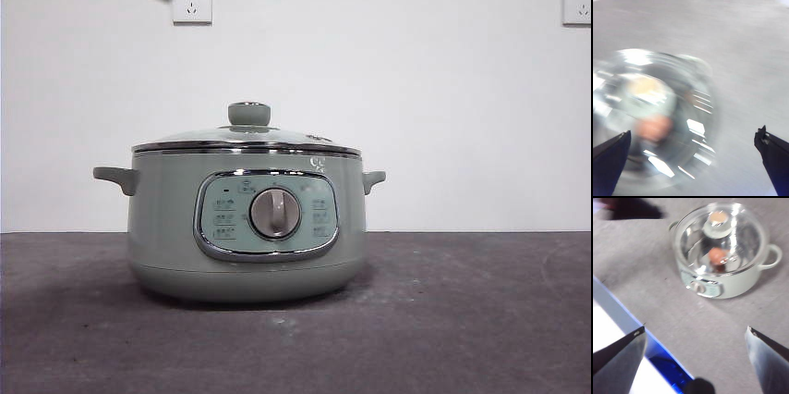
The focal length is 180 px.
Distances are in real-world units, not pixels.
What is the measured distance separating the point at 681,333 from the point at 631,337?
0.405 meters

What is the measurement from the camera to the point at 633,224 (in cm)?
72.6

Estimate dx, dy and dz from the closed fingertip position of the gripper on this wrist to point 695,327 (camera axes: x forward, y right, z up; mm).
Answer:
(373, 9, -61)

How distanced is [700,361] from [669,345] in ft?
0.307

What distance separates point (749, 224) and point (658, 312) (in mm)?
351

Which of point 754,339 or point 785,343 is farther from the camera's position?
point 785,343

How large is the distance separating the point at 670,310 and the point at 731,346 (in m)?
0.199

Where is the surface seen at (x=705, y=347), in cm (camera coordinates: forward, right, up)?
(47.9, 3.8, -13.5)

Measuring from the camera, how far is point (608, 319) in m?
0.553

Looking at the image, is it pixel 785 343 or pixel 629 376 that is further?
pixel 785 343

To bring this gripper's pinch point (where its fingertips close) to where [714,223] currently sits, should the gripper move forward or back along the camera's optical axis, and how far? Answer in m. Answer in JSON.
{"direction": "forward", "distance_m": 0.275}

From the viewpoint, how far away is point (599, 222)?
2.485 ft

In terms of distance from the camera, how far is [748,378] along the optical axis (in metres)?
0.432

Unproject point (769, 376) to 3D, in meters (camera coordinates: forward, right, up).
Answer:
(0.098, 0.042, -0.043)

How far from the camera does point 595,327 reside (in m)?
0.546

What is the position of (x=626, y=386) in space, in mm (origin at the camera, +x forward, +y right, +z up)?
(101, -35, -49)

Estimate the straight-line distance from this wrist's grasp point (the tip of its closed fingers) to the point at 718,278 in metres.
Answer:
0.296

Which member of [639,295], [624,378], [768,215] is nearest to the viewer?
[624,378]

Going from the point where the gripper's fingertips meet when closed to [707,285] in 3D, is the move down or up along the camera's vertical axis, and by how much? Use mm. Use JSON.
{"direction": "up", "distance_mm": 52}

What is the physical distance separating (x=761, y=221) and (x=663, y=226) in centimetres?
37.6

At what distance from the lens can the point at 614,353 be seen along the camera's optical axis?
0.089m

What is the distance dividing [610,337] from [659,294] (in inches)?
7.25

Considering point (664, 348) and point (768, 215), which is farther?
point (768, 215)

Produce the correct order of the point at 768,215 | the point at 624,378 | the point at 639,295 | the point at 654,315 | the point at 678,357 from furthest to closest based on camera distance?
the point at 768,215 > the point at 639,295 > the point at 654,315 > the point at 678,357 > the point at 624,378

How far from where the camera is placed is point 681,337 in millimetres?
500

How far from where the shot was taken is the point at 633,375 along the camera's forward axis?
0.360ft

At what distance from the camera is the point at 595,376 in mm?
74
